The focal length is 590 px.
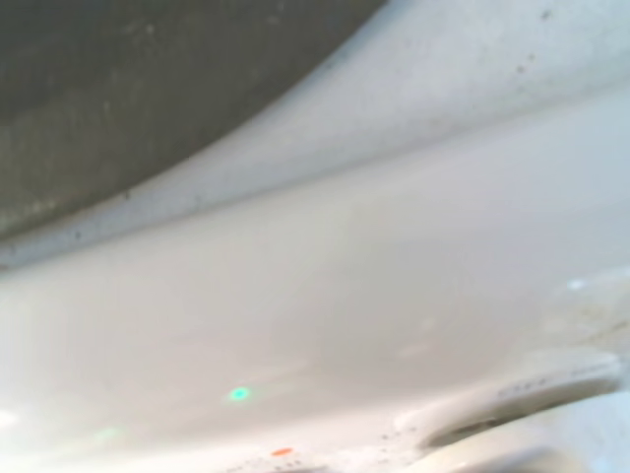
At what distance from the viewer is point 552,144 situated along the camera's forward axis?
0.257 feet

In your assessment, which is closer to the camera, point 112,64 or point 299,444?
point 112,64

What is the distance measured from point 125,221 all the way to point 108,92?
18 mm

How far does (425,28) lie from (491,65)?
0.01 m

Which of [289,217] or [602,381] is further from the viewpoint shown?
[602,381]

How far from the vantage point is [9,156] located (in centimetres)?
8.0

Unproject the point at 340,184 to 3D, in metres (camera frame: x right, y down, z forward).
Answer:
(0.002, -0.008, 0.080)

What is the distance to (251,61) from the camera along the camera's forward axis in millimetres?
80

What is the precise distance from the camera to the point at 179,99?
0.261 feet

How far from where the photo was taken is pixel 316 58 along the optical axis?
81 millimetres

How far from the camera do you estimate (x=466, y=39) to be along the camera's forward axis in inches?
3.30

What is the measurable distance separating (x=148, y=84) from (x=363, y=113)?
0.097ft

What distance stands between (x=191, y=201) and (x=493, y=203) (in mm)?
42

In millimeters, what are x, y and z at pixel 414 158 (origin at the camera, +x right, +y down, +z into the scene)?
(12, -11, 80)

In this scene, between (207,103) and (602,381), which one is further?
(602,381)

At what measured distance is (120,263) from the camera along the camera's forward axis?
8.1 cm

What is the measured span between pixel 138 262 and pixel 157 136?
0.057 feet

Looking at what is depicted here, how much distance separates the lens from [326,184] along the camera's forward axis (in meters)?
0.08

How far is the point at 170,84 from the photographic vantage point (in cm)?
7.9

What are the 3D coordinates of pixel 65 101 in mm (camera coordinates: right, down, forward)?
(-35, -19, 80)
